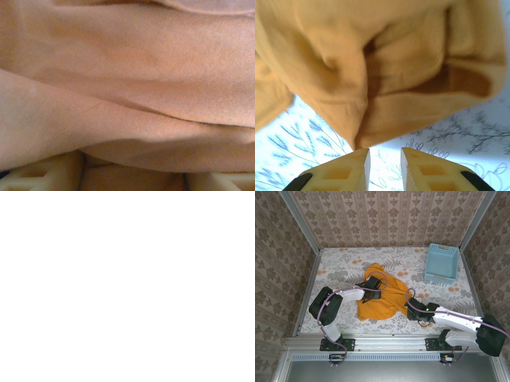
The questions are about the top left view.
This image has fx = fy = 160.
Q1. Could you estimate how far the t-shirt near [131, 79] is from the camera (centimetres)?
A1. 7.1

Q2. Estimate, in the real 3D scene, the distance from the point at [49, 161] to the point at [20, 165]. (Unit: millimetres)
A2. 12

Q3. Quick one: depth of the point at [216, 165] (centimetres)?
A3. 6.1

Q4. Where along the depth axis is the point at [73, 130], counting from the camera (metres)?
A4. 0.061

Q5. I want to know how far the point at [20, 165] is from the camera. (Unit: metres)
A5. 0.062

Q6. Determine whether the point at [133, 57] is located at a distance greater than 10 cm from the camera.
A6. No

